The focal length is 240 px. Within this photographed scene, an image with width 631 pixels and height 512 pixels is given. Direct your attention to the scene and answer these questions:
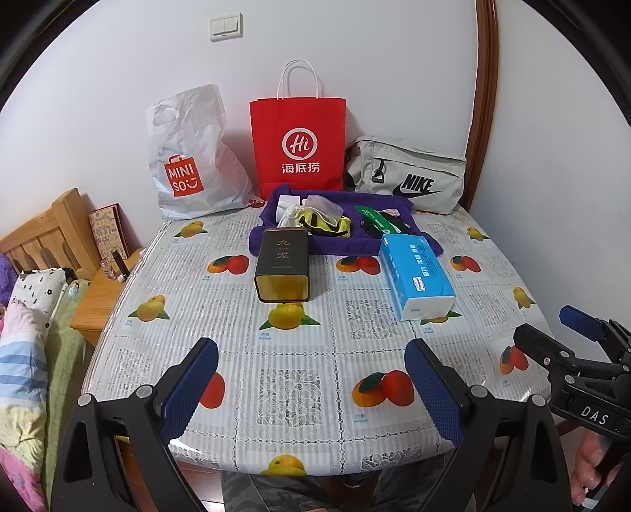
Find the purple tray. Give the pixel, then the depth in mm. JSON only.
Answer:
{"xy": [342, 247], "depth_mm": 454}

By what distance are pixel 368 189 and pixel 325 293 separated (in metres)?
0.348

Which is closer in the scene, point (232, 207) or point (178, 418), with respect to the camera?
point (178, 418)

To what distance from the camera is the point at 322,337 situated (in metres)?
0.335

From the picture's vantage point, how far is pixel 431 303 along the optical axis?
0.327 meters

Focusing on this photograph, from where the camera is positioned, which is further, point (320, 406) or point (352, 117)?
point (352, 117)

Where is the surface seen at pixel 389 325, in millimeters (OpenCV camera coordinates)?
(118, 79, 348)

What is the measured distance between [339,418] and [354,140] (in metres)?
0.638

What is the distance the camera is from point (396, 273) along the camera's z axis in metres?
0.364

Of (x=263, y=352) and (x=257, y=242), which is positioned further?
(x=257, y=242)

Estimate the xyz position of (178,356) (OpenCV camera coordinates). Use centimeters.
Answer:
(-19.3, 12.1, 30.1)

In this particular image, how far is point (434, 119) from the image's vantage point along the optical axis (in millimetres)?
590

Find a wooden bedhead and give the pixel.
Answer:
[43,236]

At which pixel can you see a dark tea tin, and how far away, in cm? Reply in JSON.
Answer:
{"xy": [282, 266], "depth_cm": 35.2}

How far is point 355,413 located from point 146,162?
84.7 cm

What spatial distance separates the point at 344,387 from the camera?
280mm

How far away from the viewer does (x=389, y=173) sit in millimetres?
564

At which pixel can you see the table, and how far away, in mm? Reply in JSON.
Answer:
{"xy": [299, 354], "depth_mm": 315}

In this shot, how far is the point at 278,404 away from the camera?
26.3cm

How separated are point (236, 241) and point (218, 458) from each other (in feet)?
1.350

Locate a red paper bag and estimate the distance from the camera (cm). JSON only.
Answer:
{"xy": [299, 145], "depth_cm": 53.2}

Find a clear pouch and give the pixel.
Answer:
[322,205]

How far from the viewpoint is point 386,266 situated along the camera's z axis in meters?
0.417
